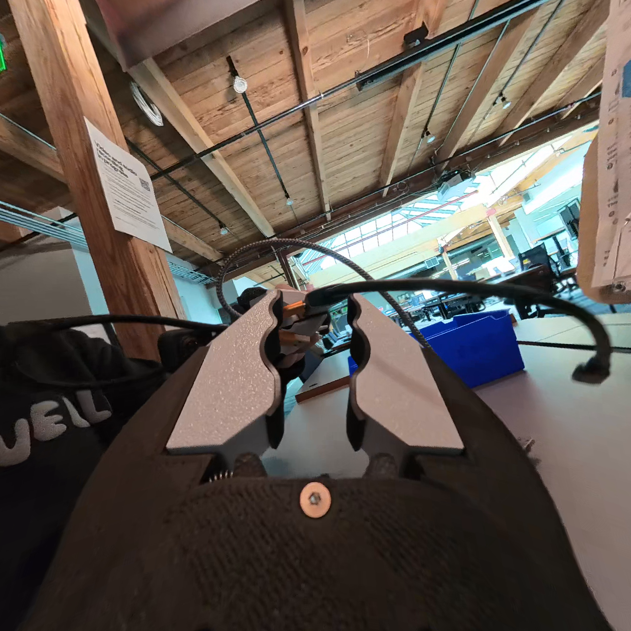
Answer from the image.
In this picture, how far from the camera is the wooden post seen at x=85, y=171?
92.7 cm.
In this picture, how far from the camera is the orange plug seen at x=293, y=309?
16.6 cm.
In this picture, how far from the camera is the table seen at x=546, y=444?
24.9 cm.
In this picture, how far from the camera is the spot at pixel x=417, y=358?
8.7 cm.
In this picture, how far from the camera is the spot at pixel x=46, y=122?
220.7 cm.
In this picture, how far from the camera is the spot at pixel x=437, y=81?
345.8 cm.
